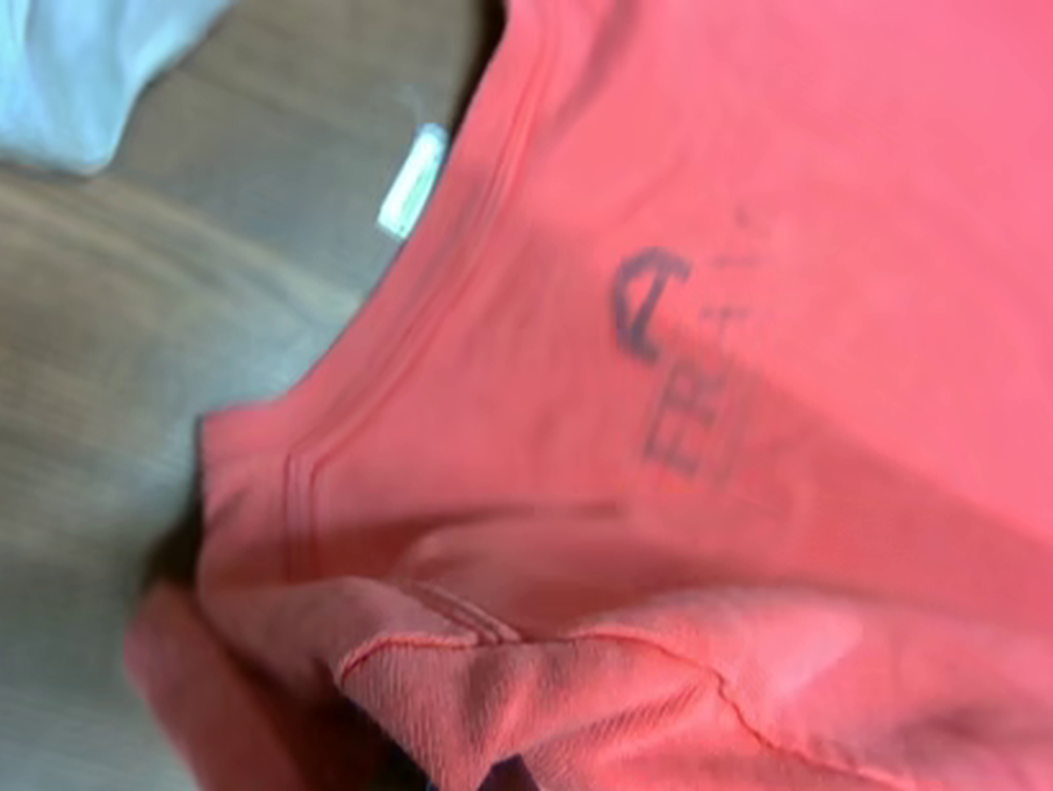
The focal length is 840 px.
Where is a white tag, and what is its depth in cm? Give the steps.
Position in the image: (419, 170)
Opposite edges: (390, 231), (440, 130)
Size in pixels = sqrt((440 - 390)**2 + (231 - 130)**2) = 113 px
True size ~ 3.6 cm
Distance from the camera = focal length * true size / size in pixels = 840 * 3.6 / 113 = 26.8 cm
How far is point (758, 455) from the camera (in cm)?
29.5
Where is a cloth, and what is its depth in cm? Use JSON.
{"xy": [746, 502], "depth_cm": 29.4}
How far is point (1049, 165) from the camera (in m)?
0.340
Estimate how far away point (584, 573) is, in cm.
26.5
